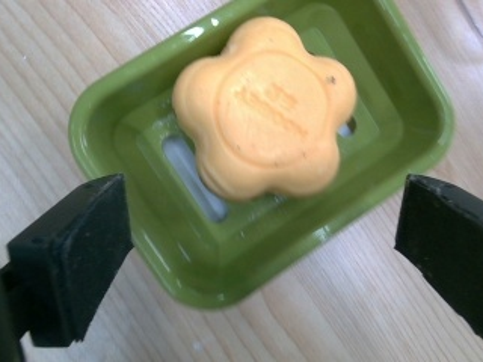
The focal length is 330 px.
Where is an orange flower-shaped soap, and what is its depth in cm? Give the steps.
Position in the image: (266, 116)
Endpoints: (199, 171), (340, 63)
Span in the image = √((340 - 199)² + (171 - 63)²) = 178 px
Physical span ≈ 6.1 cm
Distance = focal length · physical span / span in the image = 330 · 6.1 / 178 = 11.3 cm
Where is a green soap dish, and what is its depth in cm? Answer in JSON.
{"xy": [393, 142], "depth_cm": 13.8}
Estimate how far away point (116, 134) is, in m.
0.124
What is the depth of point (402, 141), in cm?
13.6
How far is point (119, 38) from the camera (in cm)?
14.3
